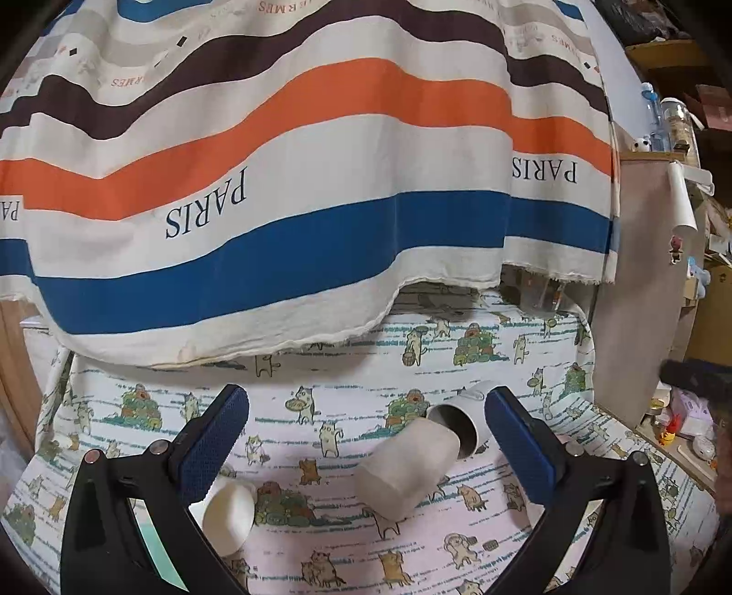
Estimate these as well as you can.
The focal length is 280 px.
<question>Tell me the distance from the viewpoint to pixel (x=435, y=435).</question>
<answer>268mm, roughly.</answer>
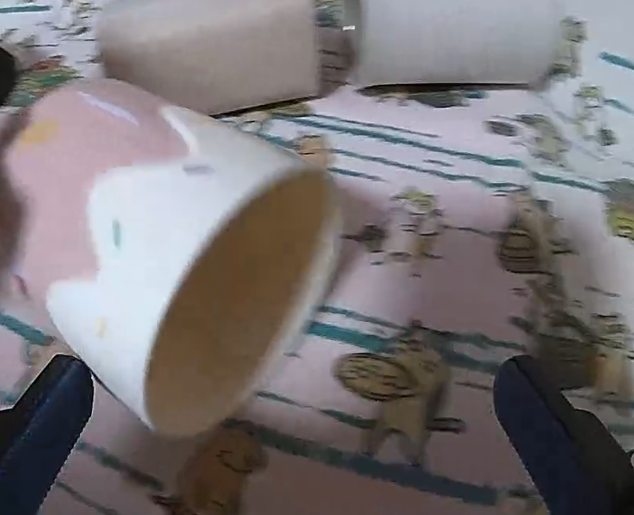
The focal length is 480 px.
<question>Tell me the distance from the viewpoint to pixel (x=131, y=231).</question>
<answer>93mm, roughly.</answer>
